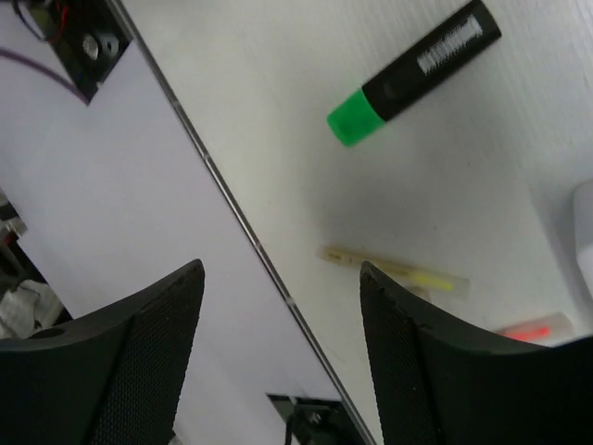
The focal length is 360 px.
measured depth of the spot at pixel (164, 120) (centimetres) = 34
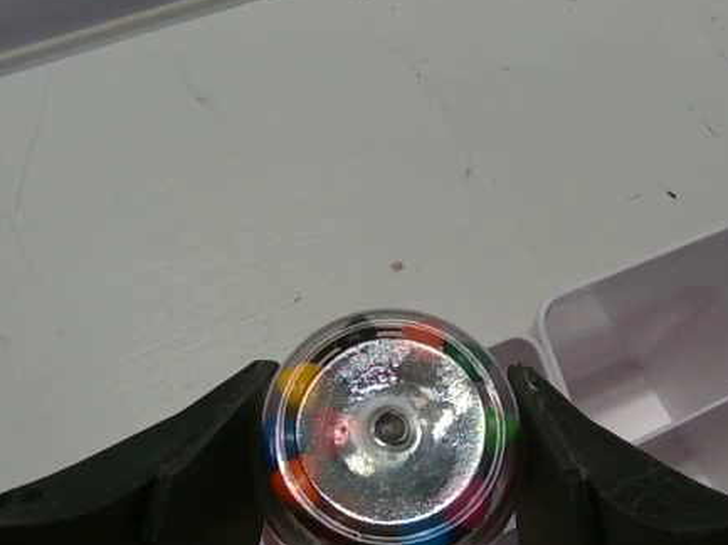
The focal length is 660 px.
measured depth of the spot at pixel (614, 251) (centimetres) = 36
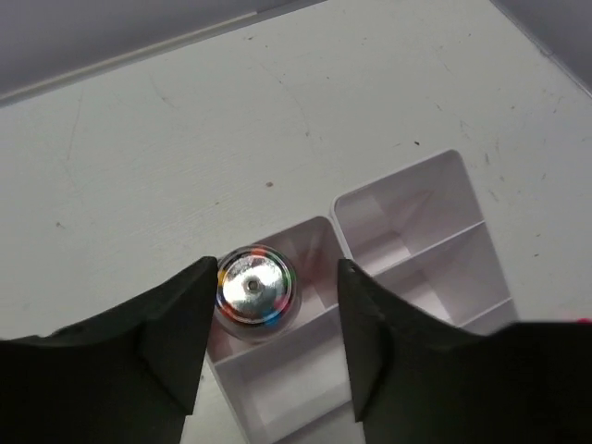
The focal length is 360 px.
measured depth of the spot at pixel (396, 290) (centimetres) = 32
